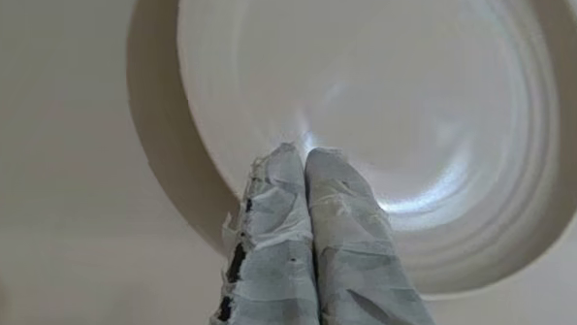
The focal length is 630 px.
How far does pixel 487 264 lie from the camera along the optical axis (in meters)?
0.29

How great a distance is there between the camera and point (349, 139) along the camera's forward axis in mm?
283

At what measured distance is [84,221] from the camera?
230 millimetres

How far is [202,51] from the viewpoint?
0.853ft

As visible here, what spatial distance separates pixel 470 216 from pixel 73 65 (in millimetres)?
187

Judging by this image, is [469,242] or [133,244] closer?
[133,244]

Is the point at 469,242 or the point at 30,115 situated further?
the point at 469,242

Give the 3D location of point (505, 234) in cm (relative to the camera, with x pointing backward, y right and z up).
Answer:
(-30.0, 10.2, -3.4)

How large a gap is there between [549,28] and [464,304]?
146mm

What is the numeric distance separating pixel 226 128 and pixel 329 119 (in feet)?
0.16

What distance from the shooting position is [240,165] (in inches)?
10.02

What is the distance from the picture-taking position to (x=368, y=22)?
0.30 meters

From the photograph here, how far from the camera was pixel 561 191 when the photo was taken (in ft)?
0.98

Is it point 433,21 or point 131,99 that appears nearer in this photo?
point 131,99

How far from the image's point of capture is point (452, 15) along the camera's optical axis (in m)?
0.32

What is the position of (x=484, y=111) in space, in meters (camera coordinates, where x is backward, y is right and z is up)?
(-0.314, 0.095, 0.024)

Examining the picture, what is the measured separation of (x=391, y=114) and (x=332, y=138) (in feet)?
0.11

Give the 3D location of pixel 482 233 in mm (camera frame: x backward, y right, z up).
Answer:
(-296, 90, -33)

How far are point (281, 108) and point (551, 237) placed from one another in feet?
0.44

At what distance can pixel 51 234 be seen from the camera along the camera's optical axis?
0.736ft

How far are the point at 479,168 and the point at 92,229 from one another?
181mm
